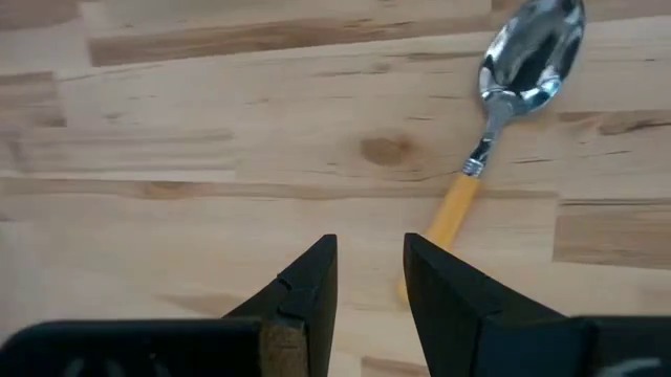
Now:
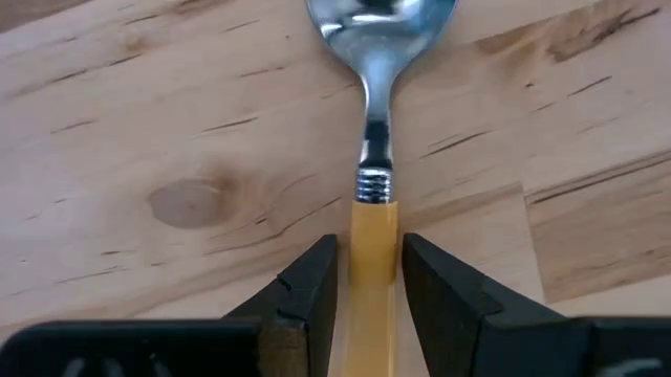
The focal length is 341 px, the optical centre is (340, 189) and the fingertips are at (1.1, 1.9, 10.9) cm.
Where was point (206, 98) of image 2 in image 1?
[408, 102]
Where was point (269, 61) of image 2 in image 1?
[447, 93]
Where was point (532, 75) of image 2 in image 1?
[585, 138]
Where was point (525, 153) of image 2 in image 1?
[567, 177]
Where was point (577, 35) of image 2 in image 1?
[618, 124]
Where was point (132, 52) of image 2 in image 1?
[381, 70]
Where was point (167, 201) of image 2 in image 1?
[369, 147]
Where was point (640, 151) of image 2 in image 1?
[636, 194]
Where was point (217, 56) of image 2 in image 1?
[422, 83]
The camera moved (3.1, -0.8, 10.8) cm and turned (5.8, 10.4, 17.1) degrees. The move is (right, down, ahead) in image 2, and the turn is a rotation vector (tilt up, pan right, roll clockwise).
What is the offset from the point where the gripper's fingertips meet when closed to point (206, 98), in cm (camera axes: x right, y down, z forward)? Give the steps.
Match in image 1: (408, 102)
Lens distortion: small
Without the rotation = (408, 102) rotated by (-5.8, -10.4, -17.1) degrees = (323, 132)
Parallax in x = 323 − 206 = 117 px
Pixels from centre = 323 − 340 = -17 px
Depth = (focal length × move right − pixels from centre × move ahead) ÷ parallax = (341 × 3.1 − (-17) × 10.8) ÷ 117 = (1057.1 − (-183.6)) ÷ 117 = 1240.7 ÷ 117 = 10.6 cm
Right of the camera = (x − centre x) × depth ÷ focal length = (206 − 340) × 10.6 ÷ 341 = -4.2 cm
Down from the camera = (y − centre y) × depth ÷ focal length = (98 − 189) × 10.6 ÷ 341 = -2.8 cm
From the fingertips = (right, down, depth) − fingertips = (-4.2, -2.8, 10.6) − (1.1, 1.9, 10.9) = (-5.3, -4.7, -0.3) cm
Between the fingers? no
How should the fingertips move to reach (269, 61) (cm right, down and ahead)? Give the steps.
Match in image 1: (447, 93)
Lens distortion: small
Without the rotation = (447, 93) rotated by (-5.8, -10.4, -17.1) degrees = (355, 115)
Parallax in x = 355 − 269 = 86 px
Pixels from centre = 355 − 340 = 15 px
Depth = (focal length × move right − pixels from centre × move ahead) ÷ parallax = (341 × 3.1 − 15 × 10.8) ÷ 86 = (1057.1 − 162) ÷ 86 = 895.1 ÷ 86 = 10.4 cm
Right of the camera = (x − centre x) × depth ÷ focal length = (269 − 340) × 10.4 ÷ 341 = -2.2 cm
Down from the camera = (y − centre y) × depth ÷ focal length = (61 − 189) × 10.4 ÷ 341 = -3.9 cm
From the fingertips = (right, down, depth) − fingertips = (-2.2, -3.9, 10.4) − (1.1, 1.9, 10.9) = (-3.3, -5.8, -0.5) cm
Between the fingers? no
